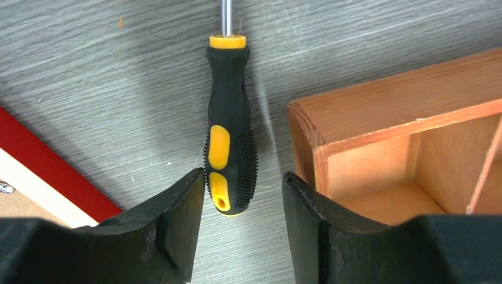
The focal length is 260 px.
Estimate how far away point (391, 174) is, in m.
0.19
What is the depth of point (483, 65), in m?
0.13
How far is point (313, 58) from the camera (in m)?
0.14
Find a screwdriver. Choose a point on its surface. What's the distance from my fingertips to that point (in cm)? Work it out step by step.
Where the fingertips would meet: pixel (242, 176), depth ≈ 14.9 cm
Screwdriver: pixel (231, 152), depth ≈ 13.1 cm
Forward = object depth − fingertip depth = 13.1 − 14.9 = -1.8 cm
Right of the fingertips ≈ -0.6 cm
Down from the fingertips ≈ -1.4 cm
Distance = √(forward² + right² + down²) = √((-1.8)² + (-0.6)² + (-1.4)²) = 2.4 cm
